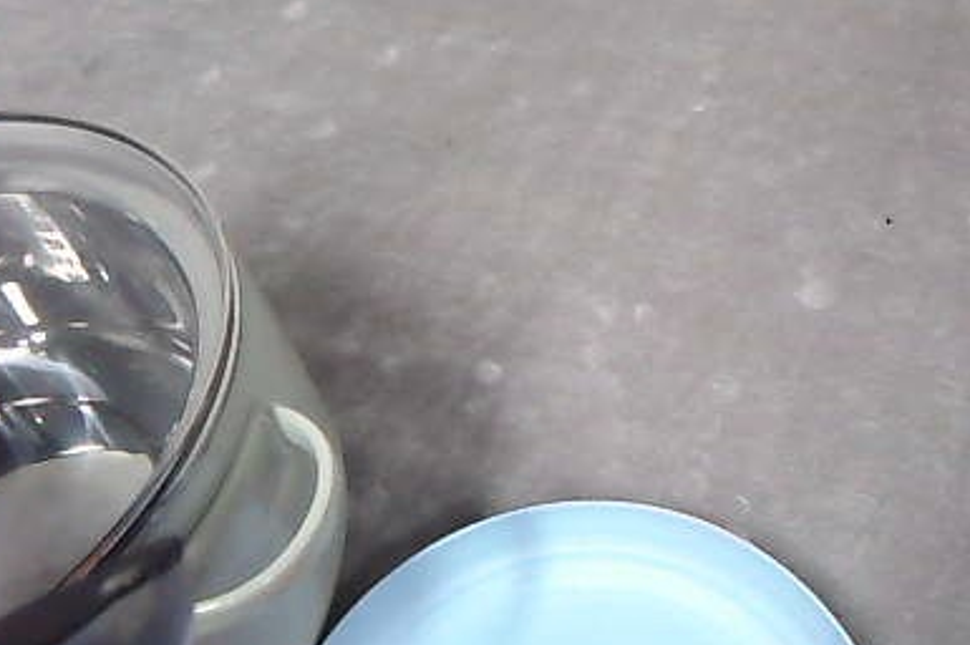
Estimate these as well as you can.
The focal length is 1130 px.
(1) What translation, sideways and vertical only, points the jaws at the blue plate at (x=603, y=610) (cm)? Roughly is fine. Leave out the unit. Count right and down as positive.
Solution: (0, 16)
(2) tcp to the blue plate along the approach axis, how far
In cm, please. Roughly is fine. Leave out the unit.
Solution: 23
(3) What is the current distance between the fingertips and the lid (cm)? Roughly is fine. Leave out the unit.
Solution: 37
